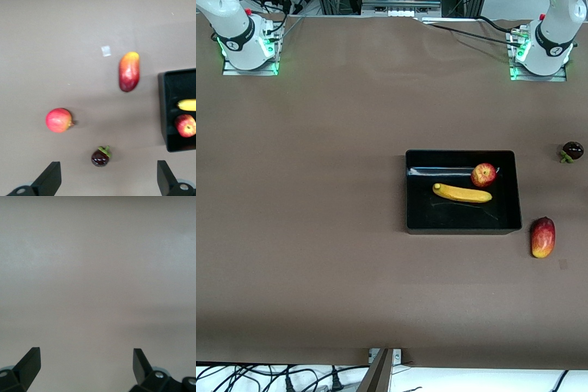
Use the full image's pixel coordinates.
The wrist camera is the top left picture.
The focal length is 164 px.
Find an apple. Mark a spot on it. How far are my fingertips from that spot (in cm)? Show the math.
Where the fingertips would meet: pixel (110, 164), depth ≈ 16.4 cm
Apple: pixel (186, 125), depth ≈ 50.9 cm
Forward = object depth - fingertip depth = 50.9 - 16.4 = 34.5 cm
Right of the fingertips ≈ 21.8 cm
Down from the fingertips ≈ 0.9 cm
Straight-line distance = √(forward² + right² + down²) = √(34.5² + 21.8² + 0.9²) = 40.8 cm
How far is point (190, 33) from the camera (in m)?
0.504
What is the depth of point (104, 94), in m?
0.543
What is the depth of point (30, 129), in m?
0.570
